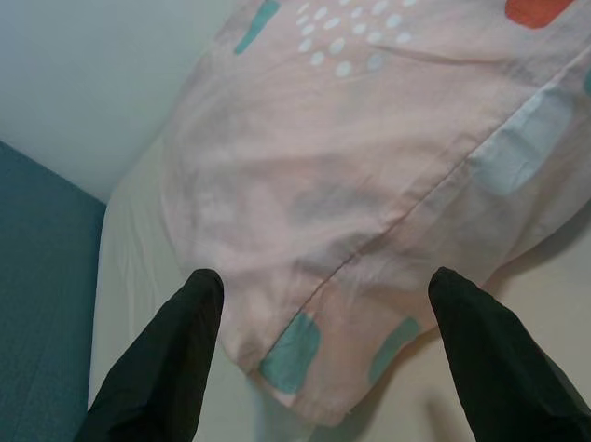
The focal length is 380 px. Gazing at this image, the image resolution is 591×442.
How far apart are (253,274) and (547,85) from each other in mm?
134

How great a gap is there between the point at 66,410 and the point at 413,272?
45.1 cm

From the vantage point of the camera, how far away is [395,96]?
0.156 metres

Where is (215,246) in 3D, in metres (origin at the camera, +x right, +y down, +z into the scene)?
(-0.041, 0.013, 0.197)

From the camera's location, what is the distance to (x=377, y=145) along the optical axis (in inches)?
5.82

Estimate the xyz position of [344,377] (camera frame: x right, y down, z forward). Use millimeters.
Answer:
(21, 67, 161)

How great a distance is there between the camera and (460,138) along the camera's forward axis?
134 mm

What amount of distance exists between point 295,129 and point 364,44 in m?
0.050

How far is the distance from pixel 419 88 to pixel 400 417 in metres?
0.154

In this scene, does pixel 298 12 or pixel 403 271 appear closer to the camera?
pixel 403 271

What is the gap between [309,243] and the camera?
0.494 feet

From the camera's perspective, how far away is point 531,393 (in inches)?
2.49

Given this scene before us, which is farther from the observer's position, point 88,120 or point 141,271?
point 88,120

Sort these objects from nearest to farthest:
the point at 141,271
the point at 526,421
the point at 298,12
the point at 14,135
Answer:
1. the point at 526,421
2. the point at 298,12
3. the point at 141,271
4. the point at 14,135

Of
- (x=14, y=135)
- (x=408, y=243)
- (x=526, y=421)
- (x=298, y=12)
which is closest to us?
(x=526, y=421)

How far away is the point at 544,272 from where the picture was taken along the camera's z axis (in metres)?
0.174

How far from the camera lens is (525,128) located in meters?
0.130

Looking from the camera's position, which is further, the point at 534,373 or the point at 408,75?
the point at 408,75

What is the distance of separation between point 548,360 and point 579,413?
0.011 meters

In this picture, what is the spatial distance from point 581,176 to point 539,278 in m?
0.052

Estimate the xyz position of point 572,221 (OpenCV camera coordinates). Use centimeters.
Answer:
(13.1, 0.0, 17.7)

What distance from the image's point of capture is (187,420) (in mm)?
76

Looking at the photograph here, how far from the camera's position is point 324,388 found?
0.159 meters
